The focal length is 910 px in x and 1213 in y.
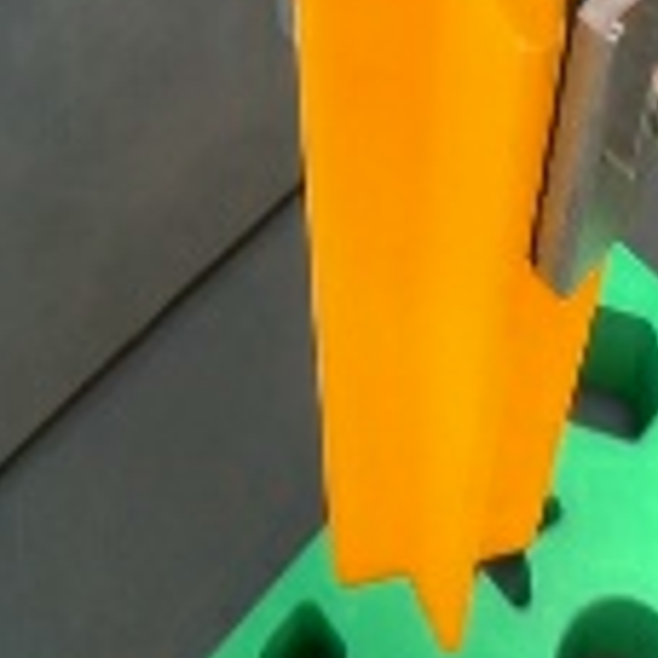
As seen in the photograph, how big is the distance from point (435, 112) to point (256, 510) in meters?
0.311

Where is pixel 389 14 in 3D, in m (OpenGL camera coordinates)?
(0.008, 0.032, -0.121)

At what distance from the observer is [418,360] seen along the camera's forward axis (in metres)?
0.167

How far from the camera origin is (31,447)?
45.1cm

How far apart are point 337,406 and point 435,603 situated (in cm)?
5.5

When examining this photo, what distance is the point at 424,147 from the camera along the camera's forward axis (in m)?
0.135

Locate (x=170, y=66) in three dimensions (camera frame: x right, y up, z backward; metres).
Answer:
(-0.080, 0.100, -0.462)

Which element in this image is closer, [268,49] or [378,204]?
[378,204]

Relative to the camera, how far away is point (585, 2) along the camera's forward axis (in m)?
0.110

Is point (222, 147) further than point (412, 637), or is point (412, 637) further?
point (222, 147)

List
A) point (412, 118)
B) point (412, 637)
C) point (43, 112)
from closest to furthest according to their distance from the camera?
1. point (412, 118)
2. point (412, 637)
3. point (43, 112)

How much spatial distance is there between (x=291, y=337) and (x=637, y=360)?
0.170 m

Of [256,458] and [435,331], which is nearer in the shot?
[435,331]

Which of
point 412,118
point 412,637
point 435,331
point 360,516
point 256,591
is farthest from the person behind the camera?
point 256,591

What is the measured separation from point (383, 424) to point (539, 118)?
0.244ft

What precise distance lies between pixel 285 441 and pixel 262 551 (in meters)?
0.043

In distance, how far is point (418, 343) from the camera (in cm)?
16.4

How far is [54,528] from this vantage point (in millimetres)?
431

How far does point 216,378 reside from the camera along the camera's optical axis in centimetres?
45.8

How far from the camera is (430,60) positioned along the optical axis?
0.126m

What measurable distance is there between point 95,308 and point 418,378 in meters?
0.314

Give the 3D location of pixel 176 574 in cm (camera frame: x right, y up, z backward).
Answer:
(-6.8, -8.3, -41.6)

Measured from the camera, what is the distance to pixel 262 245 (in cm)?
49.2
